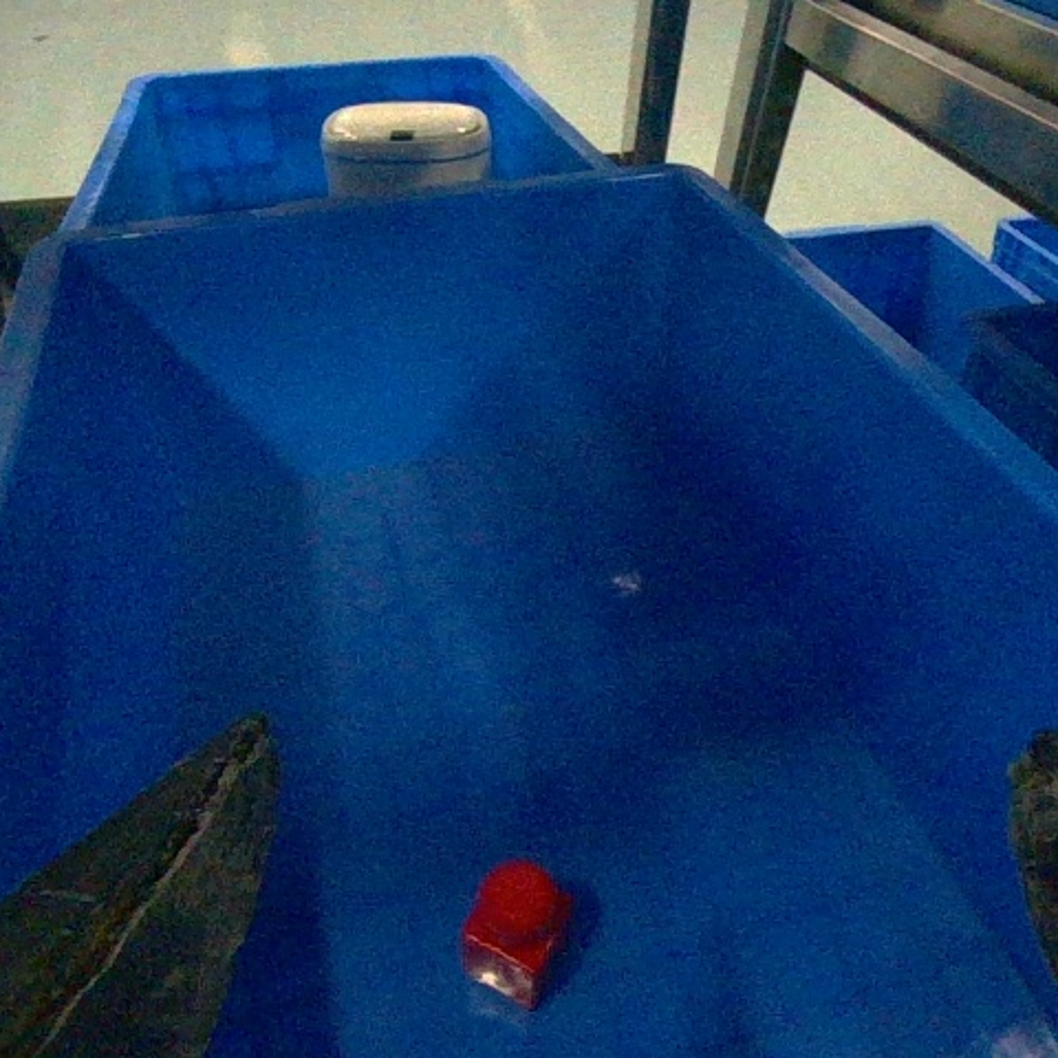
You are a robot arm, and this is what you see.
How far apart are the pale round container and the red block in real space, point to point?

0.593 m

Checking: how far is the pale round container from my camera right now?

0.681 m

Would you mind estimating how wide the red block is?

0.034 m

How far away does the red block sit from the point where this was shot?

0.301 m

